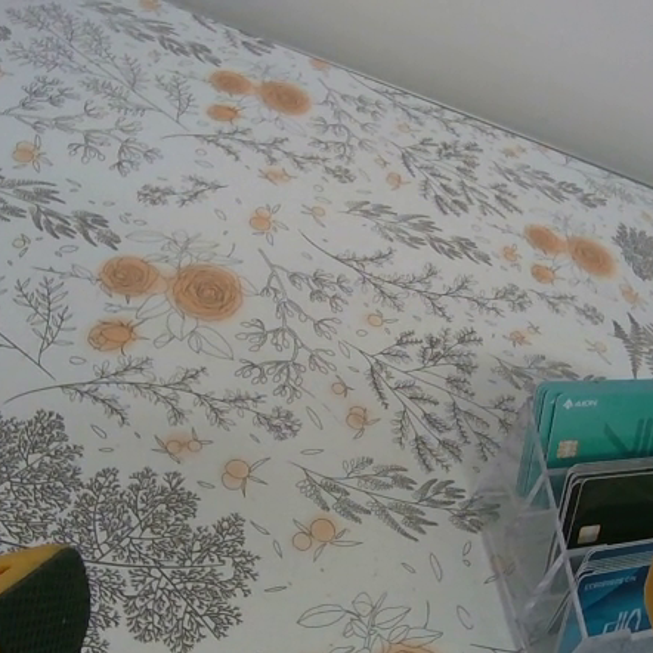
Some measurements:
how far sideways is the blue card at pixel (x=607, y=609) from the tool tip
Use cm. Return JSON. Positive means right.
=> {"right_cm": 10.3}
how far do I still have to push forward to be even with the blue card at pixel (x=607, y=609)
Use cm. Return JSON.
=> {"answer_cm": 10.4}
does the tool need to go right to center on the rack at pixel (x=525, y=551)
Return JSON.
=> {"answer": true}
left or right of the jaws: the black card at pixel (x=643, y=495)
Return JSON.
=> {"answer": "right"}
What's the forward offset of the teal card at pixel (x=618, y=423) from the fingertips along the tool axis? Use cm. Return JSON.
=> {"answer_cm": 16.3}
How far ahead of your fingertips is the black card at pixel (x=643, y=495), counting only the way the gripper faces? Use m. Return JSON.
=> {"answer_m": 0.138}
